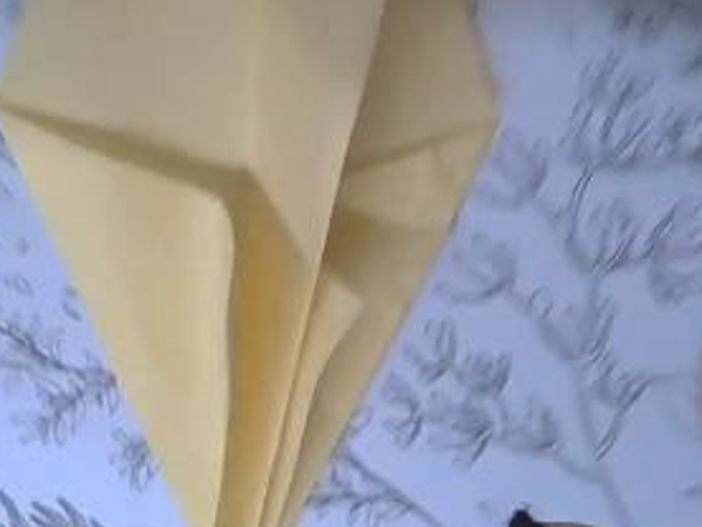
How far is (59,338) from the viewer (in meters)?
0.24

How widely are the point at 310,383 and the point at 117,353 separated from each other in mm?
44

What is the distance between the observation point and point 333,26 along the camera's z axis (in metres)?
0.19

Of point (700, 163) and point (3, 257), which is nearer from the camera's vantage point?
point (700, 163)

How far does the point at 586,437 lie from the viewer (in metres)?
0.22

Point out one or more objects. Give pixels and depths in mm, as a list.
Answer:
- paper plane (249, 97): 214 mm

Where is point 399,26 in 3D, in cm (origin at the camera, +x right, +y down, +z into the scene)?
(1.0, -5.2, 21.8)

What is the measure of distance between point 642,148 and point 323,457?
3.81 inches

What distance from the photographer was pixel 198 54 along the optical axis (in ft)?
0.69

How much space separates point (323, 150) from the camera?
198 mm

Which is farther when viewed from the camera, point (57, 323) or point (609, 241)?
point (57, 323)

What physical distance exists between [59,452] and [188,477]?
0.04 metres

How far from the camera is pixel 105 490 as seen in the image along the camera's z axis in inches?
9.45

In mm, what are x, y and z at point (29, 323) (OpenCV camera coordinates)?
(-79, 15, 238)

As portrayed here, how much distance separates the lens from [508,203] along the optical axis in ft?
0.72

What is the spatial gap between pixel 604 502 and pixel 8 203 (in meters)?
0.15

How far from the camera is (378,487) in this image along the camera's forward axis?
0.755 ft
